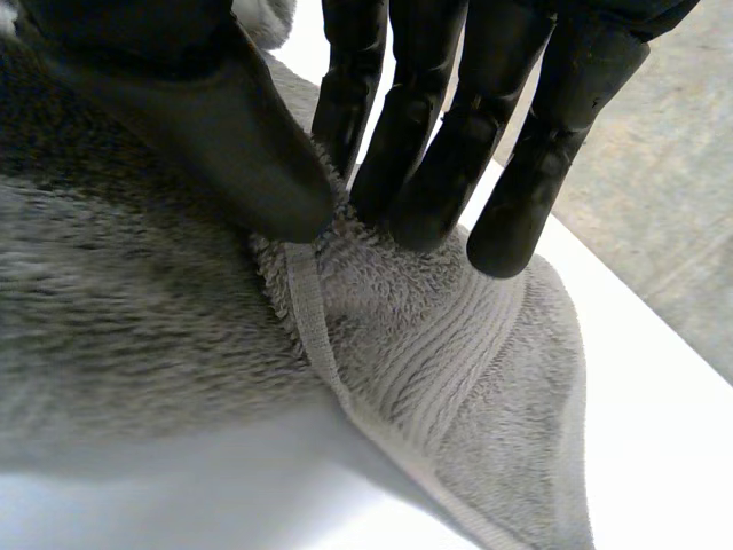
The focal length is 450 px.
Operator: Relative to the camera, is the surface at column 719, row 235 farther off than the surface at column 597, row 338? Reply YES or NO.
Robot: YES
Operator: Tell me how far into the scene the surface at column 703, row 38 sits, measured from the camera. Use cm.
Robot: about 53.7 cm
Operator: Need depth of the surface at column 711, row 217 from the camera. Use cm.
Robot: about 51.7 cm
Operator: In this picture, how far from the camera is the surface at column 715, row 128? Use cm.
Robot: about 52.1 cm
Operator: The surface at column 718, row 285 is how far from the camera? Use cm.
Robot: about 50.8 cm
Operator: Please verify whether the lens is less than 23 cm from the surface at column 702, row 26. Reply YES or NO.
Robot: NO
